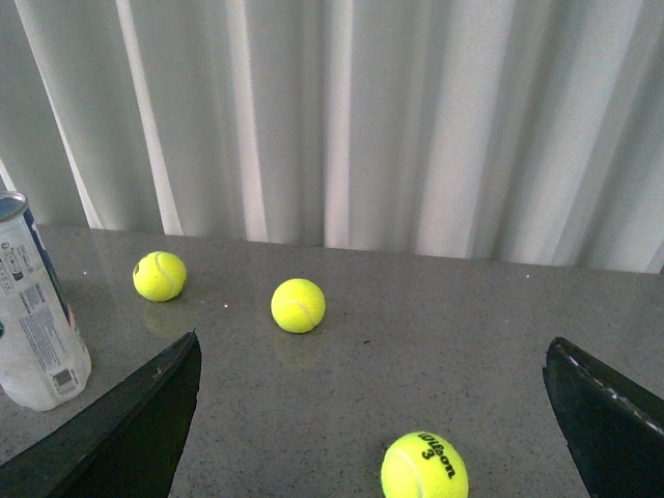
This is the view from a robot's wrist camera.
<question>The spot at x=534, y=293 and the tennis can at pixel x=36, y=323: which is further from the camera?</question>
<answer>The spot at x=534, y=293.</answer>
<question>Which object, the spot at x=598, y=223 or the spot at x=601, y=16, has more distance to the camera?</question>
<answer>The spot at x=598, y=223.</answer>
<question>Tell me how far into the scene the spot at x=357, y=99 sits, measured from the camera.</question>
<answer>57.8 cm.</answer>
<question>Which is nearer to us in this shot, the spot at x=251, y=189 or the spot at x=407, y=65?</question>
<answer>The spot at x=407, y=65.</answer>
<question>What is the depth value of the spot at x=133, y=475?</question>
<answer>7.3 cm.</answer>
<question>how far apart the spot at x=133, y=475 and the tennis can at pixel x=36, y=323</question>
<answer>37.3 cm.</answer>
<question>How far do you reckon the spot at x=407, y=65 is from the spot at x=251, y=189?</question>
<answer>30.6 cm.</answer>
